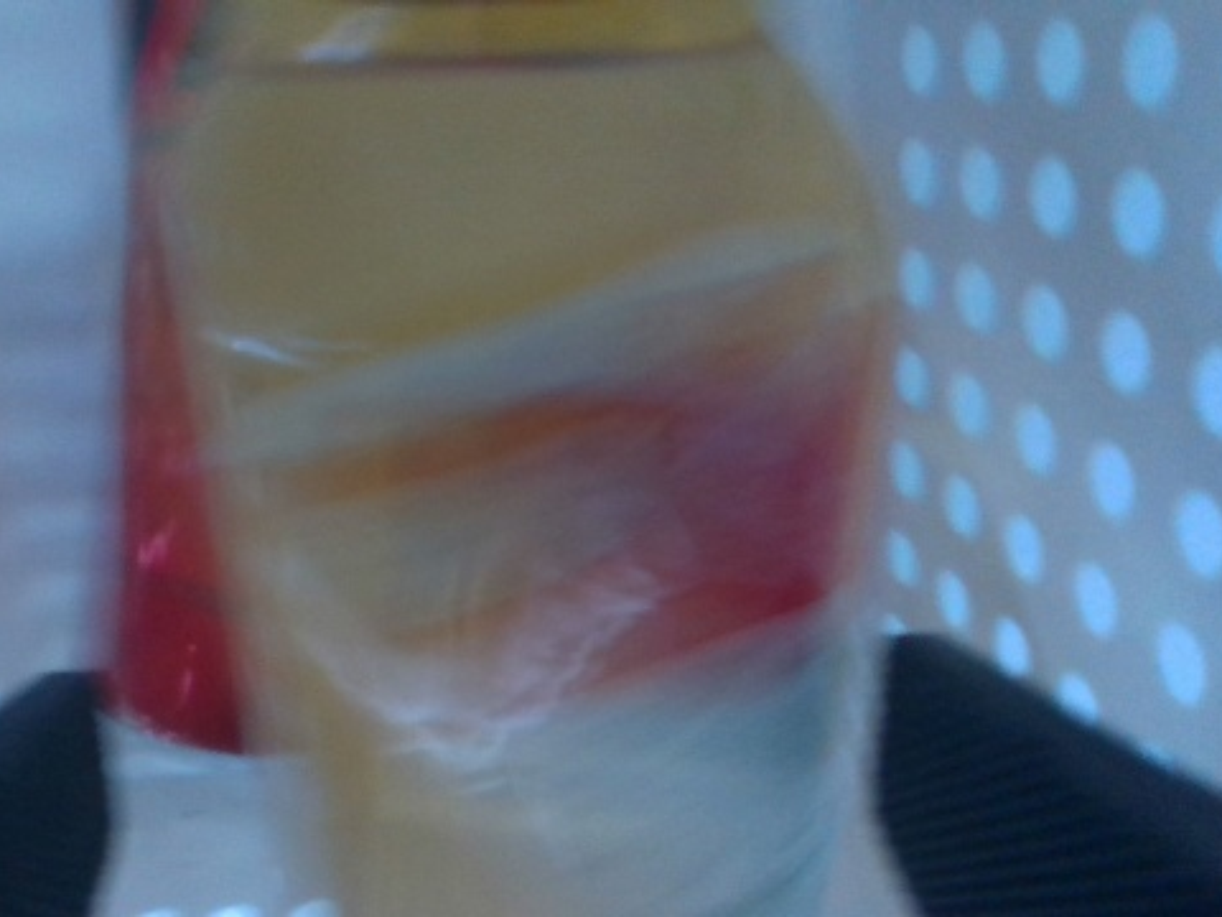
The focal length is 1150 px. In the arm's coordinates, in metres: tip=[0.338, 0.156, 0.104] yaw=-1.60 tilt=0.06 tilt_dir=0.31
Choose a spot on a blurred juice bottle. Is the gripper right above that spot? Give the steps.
Blurred juice bottle: pixel (515, 436)
Where the gripper would land: (474, 423)
Offset right in the image: about 0.008 m
Offset up in the image: about -0.003 m
Image right, in the arm's axes = (cos(yaw), sin(yaw)) = (cos(-1.60), sin(-1.60)) = (-0.029, -1.000)
Image up, in the arm's axes = (-sin(yaw), cos(yaw)) = (1.000, -0.029)
Move = offset right * image right + offset up * image up = 0.008 * (-0.029, -1.000) + (-0.003) * (1.000, -0.029) = (-0.003, -0.008) m
Goal = tip + move = (0.338, 0.156) + (-0.003, -0.008) = (0.335, 0.148) m
Distance to move = sqrt((-0.003)^2 + (-0.008)^2) = 0.009 m
Lined up (within 0.02 m)? 0.009 < 0.02, so yes
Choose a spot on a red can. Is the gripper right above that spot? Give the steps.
Red can: pixel (176, 561)
Where the gripper would land: (474, 423)
Offset right in the image: about -0.059 m
Offset up in the image: about -0.022 m
Image right, in the arm's axes = (cos(yaw), sin(yaw)) = (cos(-1.60), sin(-1.60)) = (-0.029, -1.000)
Image up, in the arm's axes = (-sin(yaw), cos(yaw)) = (1.000, -0.029)
Move = offset right * image right + offset up * image up = -0.059 * (-0.029, -1.000) + (-0.022) * (1.000, -0.029) = (-0.020, 0.060) m
Goal = tip + move = (0.338, 0.156) + (-0.020, 0.060) = (0.318, 0.216) m
Distance to move = sqrt((-0.020)^2 + 0.060^2) = 0.063 m
Lined up (within 0.02 m)? 0.063 >= 0.02, so no
